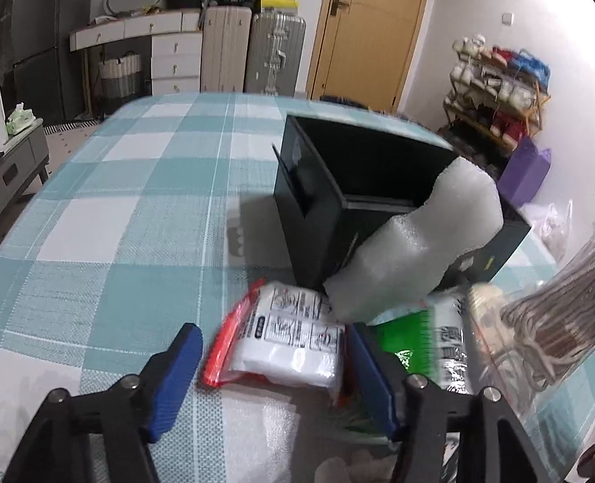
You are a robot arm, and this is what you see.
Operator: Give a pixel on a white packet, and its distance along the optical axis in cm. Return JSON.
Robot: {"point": [291, 338], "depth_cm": 11.1}
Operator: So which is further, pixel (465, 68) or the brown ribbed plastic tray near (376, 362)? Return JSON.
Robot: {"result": null}
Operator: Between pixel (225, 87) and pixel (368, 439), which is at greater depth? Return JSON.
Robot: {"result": "pixel (225, 87)"}
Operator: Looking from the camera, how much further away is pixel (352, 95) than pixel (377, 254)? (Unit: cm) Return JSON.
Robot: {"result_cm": 213.3}
